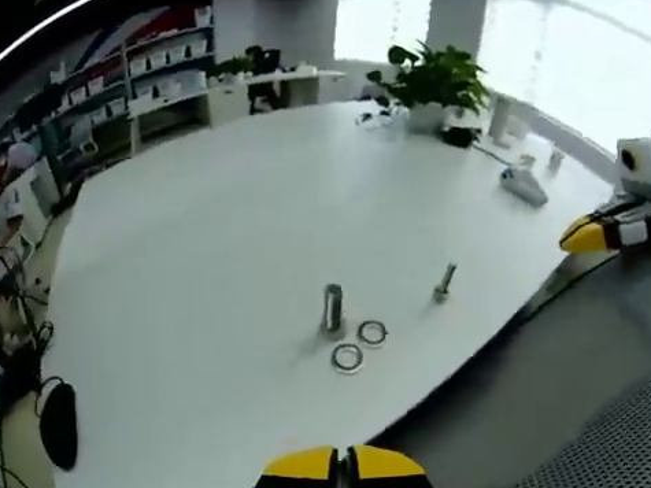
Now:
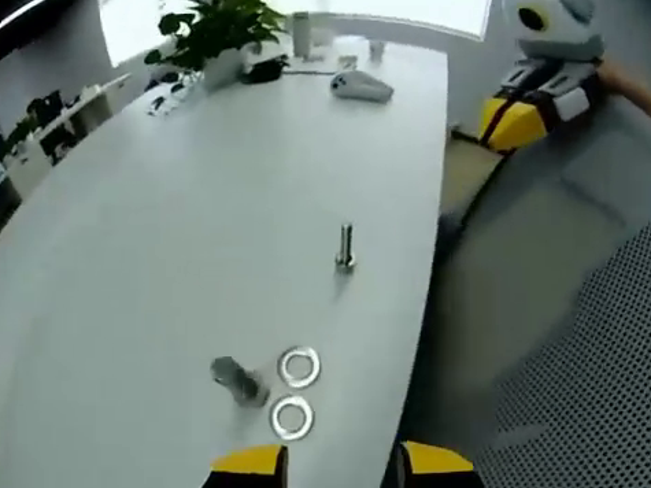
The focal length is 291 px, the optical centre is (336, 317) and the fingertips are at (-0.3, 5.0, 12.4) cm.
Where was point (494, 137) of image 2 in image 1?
[567, 242]
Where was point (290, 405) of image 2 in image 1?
[352, 352]
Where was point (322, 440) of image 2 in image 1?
[359, 383]
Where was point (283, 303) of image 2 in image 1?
[386, 294]
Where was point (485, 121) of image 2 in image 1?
[568, 231]
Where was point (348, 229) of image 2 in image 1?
[452, 268]
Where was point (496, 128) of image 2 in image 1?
[572, 236]
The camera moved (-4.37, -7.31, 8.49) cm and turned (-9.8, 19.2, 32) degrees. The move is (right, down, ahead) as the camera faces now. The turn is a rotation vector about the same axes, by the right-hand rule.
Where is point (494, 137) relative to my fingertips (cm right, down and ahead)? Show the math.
In image 1: (567, 242)
Lens distortion: too large to triangulate
Depth ≈ 15.6 cm
Right of the camera ≈ 11.3 cm
Down from the camera ≈ -12.9 cm
From the fingertips = (right, down, depth) - fingertips = (11.3, -12.9, 15.6) - (-0.3, 5.0, 12.4) = (11.6, -17.9, 3.2) cm
Between the fingers? no
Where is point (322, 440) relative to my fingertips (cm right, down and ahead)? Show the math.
In image 1: (359, 383)
Lens distortion: too large to triangulate
Depth ≈ 21.7 cm
Right of the camera ≈ -1.1 cm
Down from the camera ≈ 9.8 cm
From the fingertips = (right, down, depth) - fingertips = (-1.1, 9.8, 21.7) - (-0.3, 5.0, 12.4) = (-0.8, 4.8, 9.3) cm
Between the fingers? no
